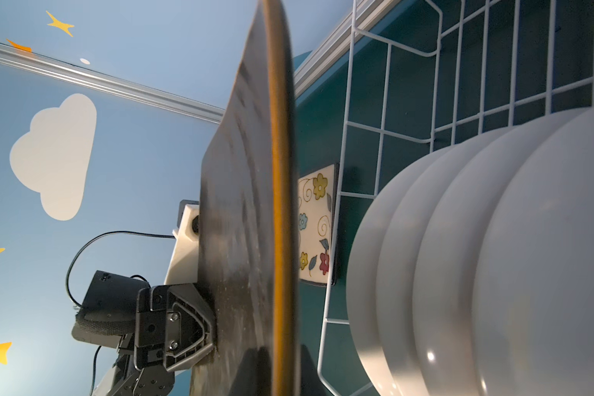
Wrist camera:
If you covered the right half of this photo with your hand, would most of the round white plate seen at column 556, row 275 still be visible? No.
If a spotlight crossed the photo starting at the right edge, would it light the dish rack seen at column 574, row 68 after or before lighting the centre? Before.
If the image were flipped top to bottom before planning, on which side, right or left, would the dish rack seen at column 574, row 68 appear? Right.
